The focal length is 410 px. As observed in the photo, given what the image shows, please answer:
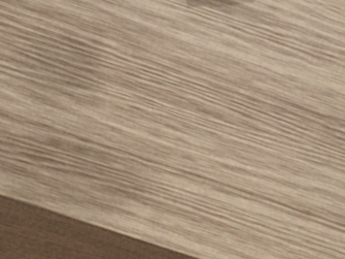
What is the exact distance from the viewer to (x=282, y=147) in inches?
12.18

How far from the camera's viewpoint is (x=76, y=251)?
1.22 meters

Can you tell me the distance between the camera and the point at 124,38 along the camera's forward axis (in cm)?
30.2

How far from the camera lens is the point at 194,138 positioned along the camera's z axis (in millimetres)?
310

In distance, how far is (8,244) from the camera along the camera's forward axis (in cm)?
121.8

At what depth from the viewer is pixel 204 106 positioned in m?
0.31

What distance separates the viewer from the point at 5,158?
0.32 meters
